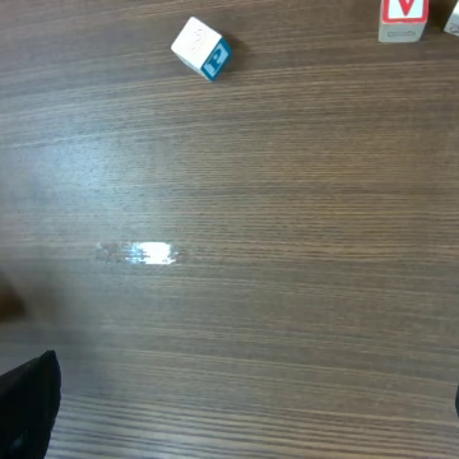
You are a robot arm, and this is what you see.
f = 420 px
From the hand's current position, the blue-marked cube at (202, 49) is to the left.
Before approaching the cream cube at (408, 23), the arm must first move 103 mm right and 82 mm up.
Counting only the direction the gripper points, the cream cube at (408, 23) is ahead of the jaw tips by 249 mm.
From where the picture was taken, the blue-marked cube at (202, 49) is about 314 mm away.
